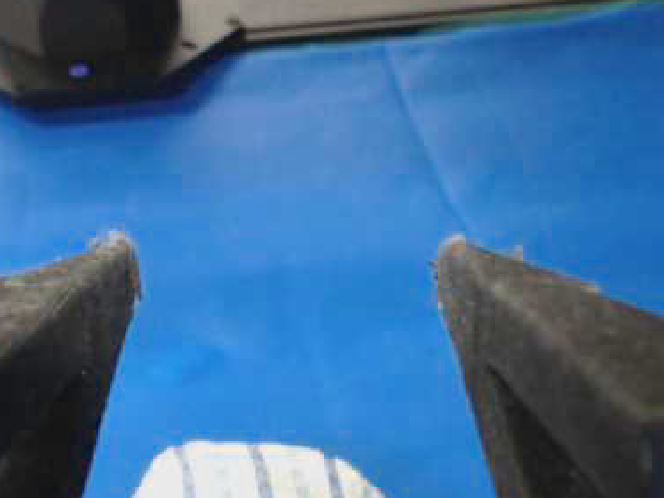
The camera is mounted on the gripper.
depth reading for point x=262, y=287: 56.0 centimeters
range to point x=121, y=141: 64.6 centimeters
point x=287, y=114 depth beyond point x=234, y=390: 15.5 centimeters
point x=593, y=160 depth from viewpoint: 63.5 centimeters
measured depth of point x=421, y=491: 47.2 centimeters
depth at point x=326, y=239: 58.7 centimeters
